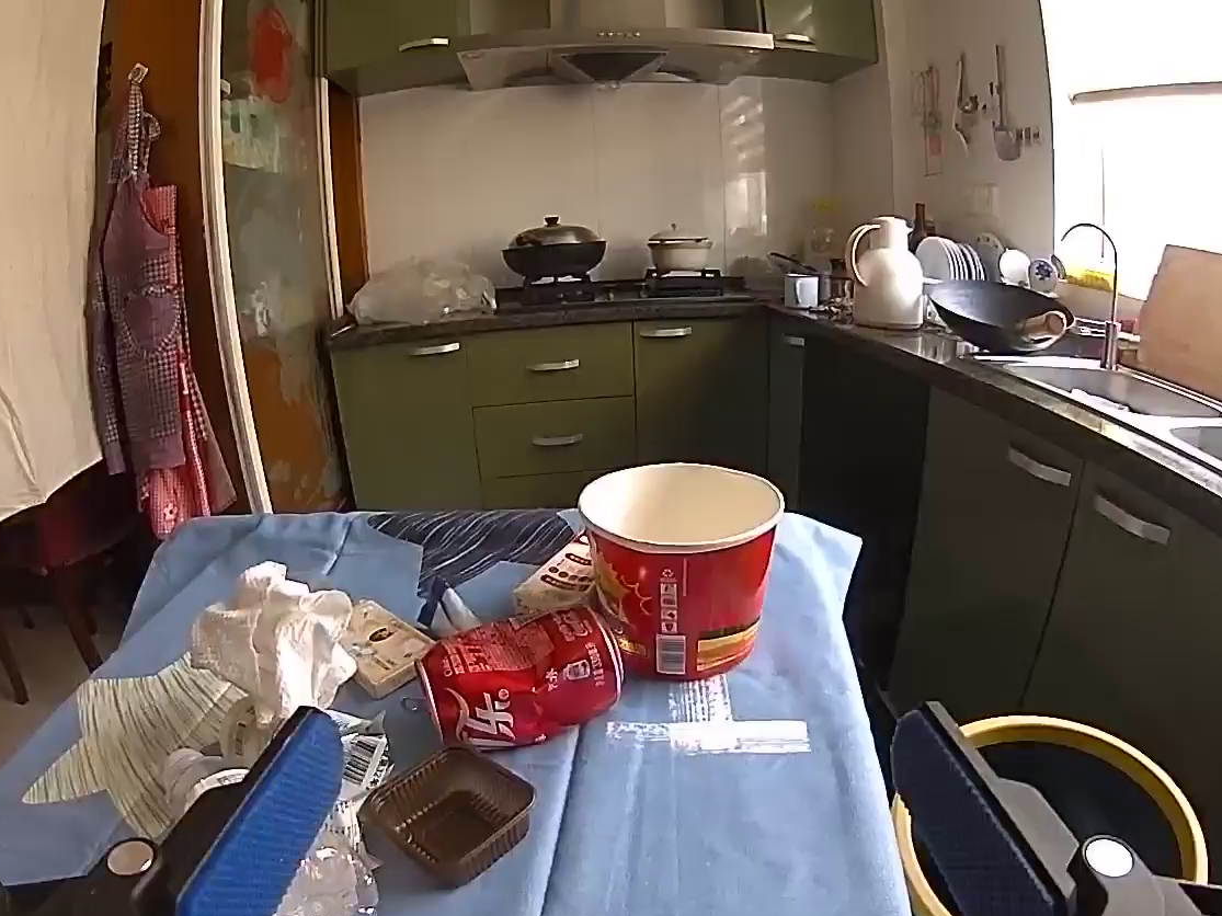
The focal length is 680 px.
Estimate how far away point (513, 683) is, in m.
0.36
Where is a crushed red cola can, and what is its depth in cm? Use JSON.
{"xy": [522, 690], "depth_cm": 35.8}
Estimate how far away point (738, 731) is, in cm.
38.2
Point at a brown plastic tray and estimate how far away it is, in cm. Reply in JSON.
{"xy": [450, 811], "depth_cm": 31.8}
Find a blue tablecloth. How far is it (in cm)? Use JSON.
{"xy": [703, 904], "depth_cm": 27.3}
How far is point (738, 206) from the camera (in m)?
2.20
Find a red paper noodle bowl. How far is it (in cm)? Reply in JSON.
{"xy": [683, 564], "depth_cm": 38.1}
